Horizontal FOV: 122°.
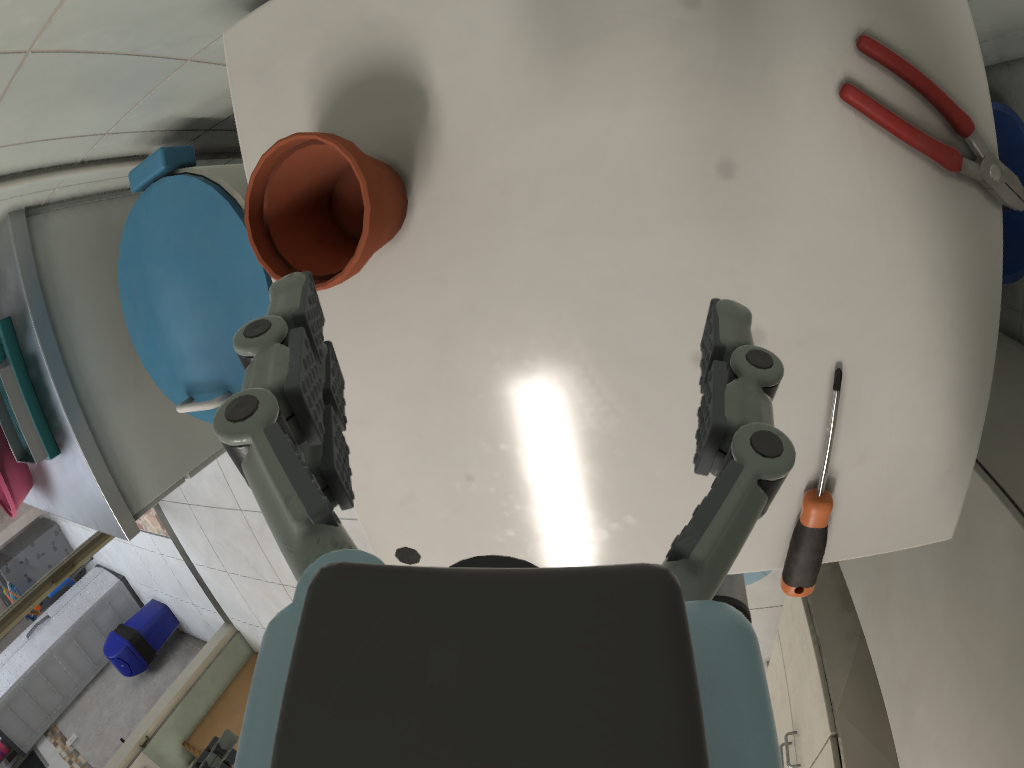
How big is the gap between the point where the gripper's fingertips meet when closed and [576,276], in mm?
183

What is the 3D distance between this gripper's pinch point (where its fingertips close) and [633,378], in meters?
0.207

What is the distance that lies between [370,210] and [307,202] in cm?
9.9

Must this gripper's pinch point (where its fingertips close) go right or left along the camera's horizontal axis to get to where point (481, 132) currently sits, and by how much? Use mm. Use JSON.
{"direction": "left", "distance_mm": 21}

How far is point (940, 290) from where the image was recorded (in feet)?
0.800

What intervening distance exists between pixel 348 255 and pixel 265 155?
94mm

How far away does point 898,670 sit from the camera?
603 millimetres

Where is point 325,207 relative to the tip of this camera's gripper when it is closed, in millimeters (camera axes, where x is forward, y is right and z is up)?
(182, -141, 114)

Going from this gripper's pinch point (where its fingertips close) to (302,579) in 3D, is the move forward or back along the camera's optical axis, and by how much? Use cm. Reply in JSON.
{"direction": "back", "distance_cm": 8.5}

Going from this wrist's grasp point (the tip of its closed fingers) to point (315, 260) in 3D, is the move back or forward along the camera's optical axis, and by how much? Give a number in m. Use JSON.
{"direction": "forward", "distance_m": 0.160}

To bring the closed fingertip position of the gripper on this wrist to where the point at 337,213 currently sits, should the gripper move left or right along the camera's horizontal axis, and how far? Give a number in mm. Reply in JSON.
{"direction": "left", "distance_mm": 133}

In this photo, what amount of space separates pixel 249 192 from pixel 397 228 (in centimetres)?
10.7

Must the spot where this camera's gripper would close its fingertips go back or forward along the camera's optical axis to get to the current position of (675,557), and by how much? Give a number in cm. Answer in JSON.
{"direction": "back", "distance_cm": 6.7}

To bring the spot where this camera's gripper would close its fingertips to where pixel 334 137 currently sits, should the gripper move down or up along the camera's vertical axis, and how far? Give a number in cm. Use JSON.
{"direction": "up", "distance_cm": 12.4}

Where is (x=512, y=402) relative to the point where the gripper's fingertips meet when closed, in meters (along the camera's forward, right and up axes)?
(0.219, -0.001, -0.032)

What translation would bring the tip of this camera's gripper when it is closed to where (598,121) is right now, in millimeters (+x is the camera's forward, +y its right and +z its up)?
(126, 54, 148)

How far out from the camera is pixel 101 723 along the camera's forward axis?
1952 millimetres

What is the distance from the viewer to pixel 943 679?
17.40 inches

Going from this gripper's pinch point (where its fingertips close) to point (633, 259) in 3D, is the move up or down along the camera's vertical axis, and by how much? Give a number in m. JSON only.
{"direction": "up", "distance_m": 0.063}

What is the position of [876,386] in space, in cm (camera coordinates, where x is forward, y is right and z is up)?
(28.4, 26.8, -0.2)
